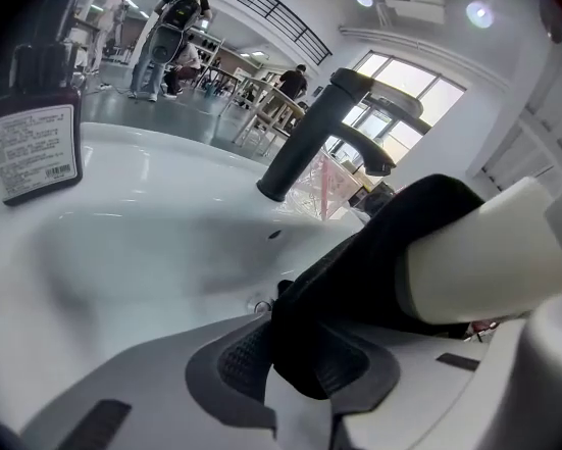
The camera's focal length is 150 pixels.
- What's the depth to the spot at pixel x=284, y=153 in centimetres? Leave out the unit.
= 17.4
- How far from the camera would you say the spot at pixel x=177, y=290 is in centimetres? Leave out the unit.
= 15.5
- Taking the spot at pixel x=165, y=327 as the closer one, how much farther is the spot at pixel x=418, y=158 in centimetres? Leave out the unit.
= 228.0
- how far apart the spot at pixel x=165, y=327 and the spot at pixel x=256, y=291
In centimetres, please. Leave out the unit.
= 14.5
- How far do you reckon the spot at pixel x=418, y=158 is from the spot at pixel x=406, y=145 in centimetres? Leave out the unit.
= 59.7
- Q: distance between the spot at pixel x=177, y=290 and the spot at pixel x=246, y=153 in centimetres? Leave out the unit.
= 177.9
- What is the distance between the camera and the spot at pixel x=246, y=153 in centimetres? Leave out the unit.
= 167.0
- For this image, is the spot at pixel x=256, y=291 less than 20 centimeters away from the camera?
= no
